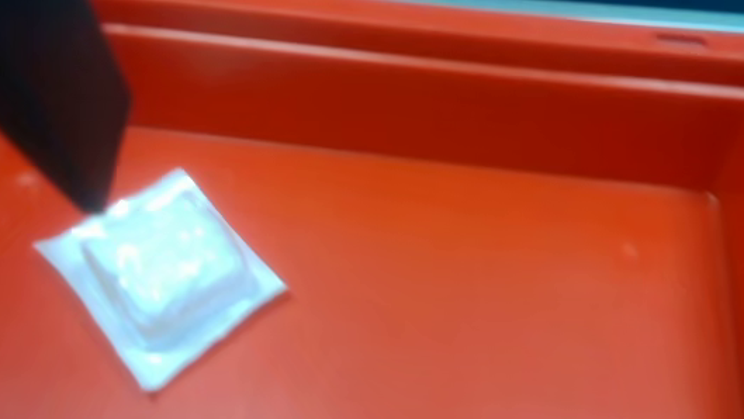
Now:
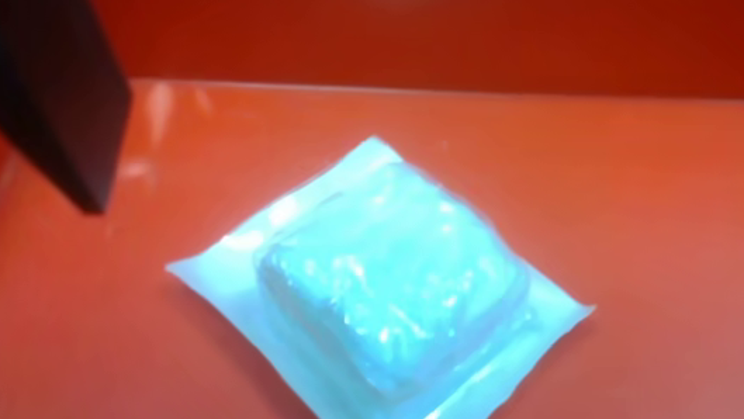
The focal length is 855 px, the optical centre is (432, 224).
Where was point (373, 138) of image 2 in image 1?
[179, 171]
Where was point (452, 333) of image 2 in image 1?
[187, 295]
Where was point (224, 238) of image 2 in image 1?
[72, 229]
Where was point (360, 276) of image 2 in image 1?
[135, 259]
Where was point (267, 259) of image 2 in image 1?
[85, 245]
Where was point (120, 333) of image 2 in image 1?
[1, 283]
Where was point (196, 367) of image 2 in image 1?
[45, 306]
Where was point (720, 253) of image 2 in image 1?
[381, 259]
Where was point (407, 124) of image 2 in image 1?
[207, 162]
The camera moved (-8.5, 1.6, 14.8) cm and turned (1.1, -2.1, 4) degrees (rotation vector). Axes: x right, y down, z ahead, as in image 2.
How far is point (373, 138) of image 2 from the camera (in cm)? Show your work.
Same point in image 1: (179, 171)
Lens distortion: small
Corrected for the turn = (179, 171) rotated by (-1.1, 2.1, -4) degrees = (210, 204)
Parallax in x = 210 − 373 = -163 px
Pixels from centre = 210 − 432 = -222 px
Depth = (focal length × move right − pixels from centre × move ahead) / parallax = (855 × (-8.5) − (-222) × 14.8) / (-163) = (-7267.5 − (-3285.6)) / (-163) = -3981.9 / (-163) = 24.4 cm
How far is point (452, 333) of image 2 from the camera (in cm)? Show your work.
Same point in image 1: (187, 295)
Lens distortion: small
Corrected for the turn = (187, 295) rotated by (-1.1, 2.1, -4) degrees = (226, 326)
Parallax in x = 226 − 452 = -226 px
Pixels from centre = 226 − 432 = -206 px
Depth = (focal length × move right − pixels from centre × move ahead) / parallax = (855 × (-8.5) − (-206) × 14.8) / (-226) = (-7267.5 − (-3048.8)) / (-226) = -4218.7 / (-226) = 18.7 cm
